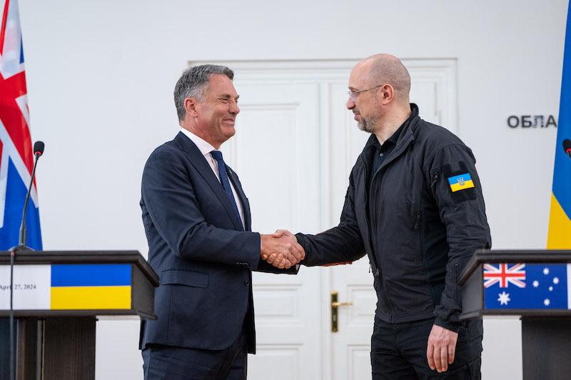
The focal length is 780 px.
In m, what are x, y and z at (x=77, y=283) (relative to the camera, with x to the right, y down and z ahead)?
(-0.56, 0.25, 2.10)

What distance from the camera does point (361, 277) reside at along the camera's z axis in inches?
193

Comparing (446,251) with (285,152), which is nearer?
(446,251)

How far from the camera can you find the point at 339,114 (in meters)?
5.00

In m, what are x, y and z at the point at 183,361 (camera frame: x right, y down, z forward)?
(-0.34, 0.57, 2.61)

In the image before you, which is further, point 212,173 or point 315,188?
point 315,188

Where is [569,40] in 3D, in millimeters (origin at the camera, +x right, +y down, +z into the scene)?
(1457, -768, 4020)

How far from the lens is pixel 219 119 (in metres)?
3.04

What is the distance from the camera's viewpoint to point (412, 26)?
4.94 m

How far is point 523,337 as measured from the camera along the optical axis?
2.33 meters

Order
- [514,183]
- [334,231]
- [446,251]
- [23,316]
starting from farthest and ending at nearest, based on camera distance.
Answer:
[514,183] → [334,231] → [446,251] → [23,316]

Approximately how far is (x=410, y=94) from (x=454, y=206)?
7.72 ft

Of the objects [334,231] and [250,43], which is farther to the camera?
[250,43]

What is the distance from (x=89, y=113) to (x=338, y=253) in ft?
7.81

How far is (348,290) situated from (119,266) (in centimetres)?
294

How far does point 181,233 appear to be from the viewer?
2.66 metres

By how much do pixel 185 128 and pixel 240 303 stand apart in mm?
750

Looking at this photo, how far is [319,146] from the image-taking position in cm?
499

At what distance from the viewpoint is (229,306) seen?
2.71 meters

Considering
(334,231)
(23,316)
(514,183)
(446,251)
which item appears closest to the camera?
(23,316)

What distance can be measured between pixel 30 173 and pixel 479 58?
9.17 feet

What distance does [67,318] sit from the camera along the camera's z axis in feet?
7.57

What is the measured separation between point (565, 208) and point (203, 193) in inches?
77.9
